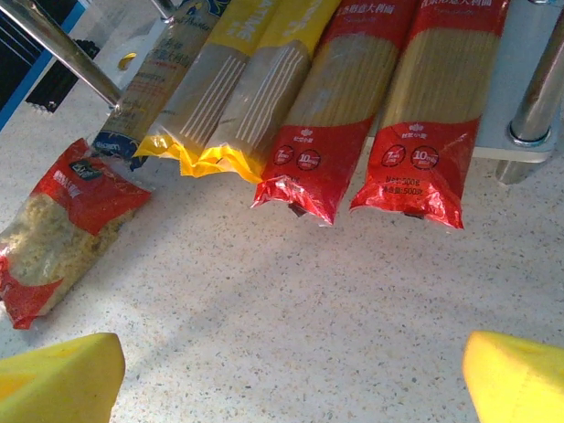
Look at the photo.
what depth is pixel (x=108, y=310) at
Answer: about 16.3 inches
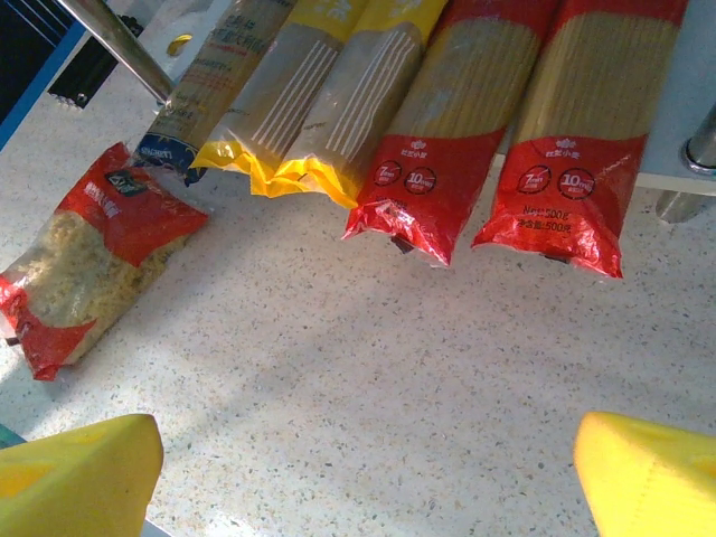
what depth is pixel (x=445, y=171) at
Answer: about 11.2 inches
